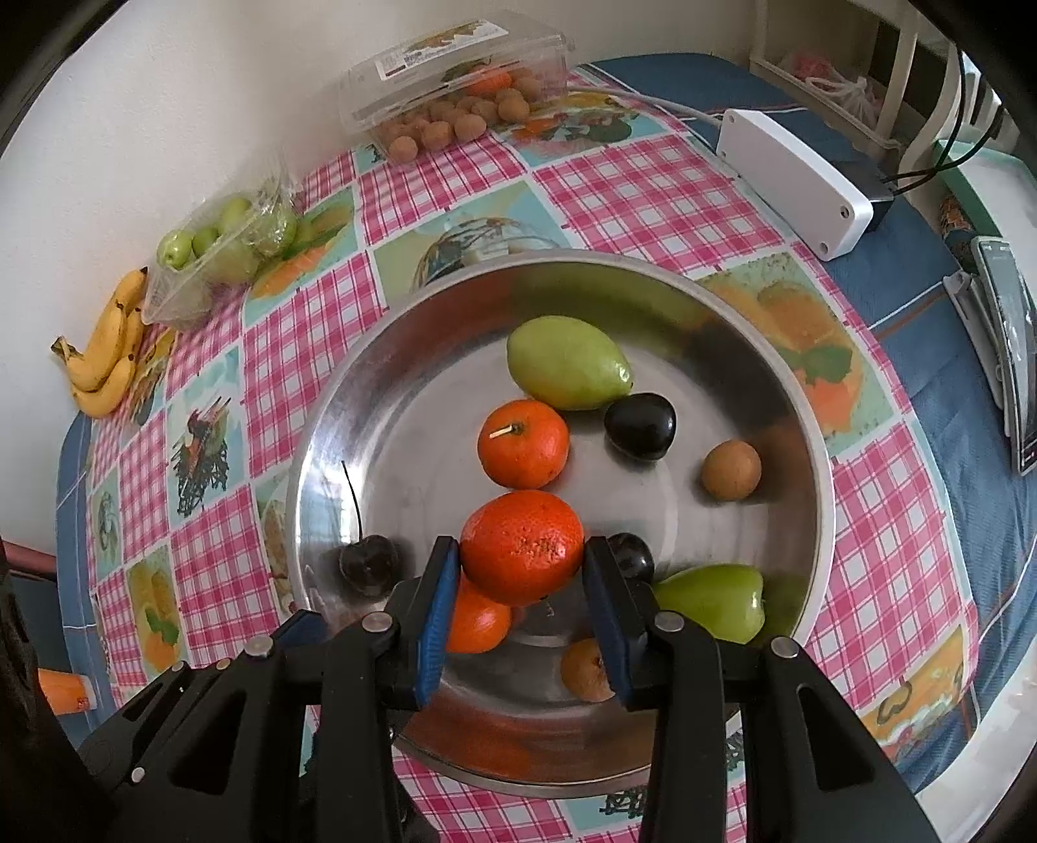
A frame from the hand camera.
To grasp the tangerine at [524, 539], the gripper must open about 4cm.
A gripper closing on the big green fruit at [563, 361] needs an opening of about 5cm.
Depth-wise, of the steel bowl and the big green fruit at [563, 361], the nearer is the big green fruit.
